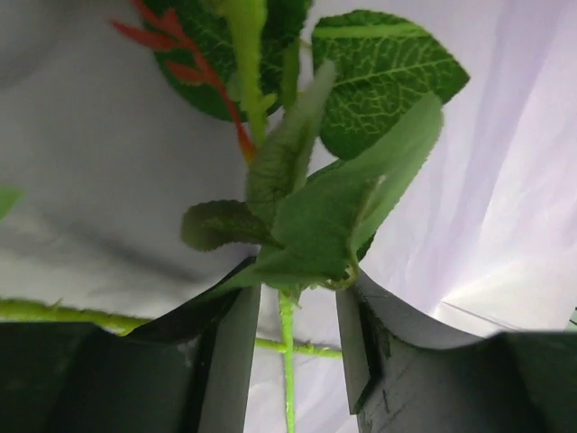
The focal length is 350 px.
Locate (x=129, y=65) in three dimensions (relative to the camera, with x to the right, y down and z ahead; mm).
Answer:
(-39, -36, 82)

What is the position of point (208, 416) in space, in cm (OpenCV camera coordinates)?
(-1.7, 4.1, 7.2)

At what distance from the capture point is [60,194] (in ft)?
0.29

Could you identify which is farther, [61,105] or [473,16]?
[473,16]

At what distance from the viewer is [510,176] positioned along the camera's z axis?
9.98 inches

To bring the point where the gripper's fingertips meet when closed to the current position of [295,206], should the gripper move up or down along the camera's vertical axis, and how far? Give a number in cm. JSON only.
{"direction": "up", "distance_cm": 2.2}

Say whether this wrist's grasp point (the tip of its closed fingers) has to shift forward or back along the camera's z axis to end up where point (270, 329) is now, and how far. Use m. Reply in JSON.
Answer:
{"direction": "forward", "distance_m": 0.032}

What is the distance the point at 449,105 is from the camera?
0.552 ft

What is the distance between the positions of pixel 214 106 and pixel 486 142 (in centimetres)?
18.5

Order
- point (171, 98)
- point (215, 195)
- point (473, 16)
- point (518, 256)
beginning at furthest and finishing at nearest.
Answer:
point (518, 256), point (473, 16), point (215, 195), point (171, 98)

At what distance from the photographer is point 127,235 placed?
105mm

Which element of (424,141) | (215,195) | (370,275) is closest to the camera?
(424,141)

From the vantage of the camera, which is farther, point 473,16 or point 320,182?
point 473,16

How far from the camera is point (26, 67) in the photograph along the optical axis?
7.1 cm

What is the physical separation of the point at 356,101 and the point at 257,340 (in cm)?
13.3

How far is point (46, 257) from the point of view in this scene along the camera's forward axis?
9.3cm

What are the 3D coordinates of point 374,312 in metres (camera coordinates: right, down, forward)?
(0.019, 0.023, 0.084)

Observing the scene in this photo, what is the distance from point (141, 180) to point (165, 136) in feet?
0.05

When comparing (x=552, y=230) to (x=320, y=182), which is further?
(x=552, y=230)

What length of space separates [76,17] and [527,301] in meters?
0.37

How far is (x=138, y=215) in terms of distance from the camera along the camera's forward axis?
0.10m

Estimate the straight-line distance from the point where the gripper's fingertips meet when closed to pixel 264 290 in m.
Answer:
0.02

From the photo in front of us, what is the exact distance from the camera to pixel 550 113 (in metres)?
0.23

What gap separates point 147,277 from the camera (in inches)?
4.62

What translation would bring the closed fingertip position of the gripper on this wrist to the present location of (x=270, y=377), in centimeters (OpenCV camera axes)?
(-1.5, 7.8, 6.3)

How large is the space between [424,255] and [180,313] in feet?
0.67
